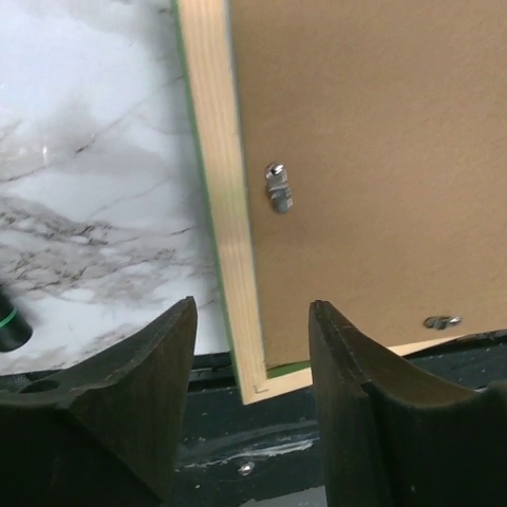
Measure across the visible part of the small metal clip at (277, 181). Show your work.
Physical size ≈ 2.3 cm
Opposite edges: (273, 164), (284, 212)
Apparent size = sqrt((284 - 273)^2 + (212 - 164)^2) = 49 px
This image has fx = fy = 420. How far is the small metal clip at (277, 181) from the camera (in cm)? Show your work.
Distance from the camera = focal length * physical size / apparent size = 420 * 2.3 / 49 = 19.7 cm
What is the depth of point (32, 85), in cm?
14.6
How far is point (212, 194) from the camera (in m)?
0.170
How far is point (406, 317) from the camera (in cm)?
23.9
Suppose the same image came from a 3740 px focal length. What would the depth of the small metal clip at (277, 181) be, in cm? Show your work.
Distance from the camera = focal length * physical size / apparent size = 3740 * 2.3 / 49 = 175.6 cm
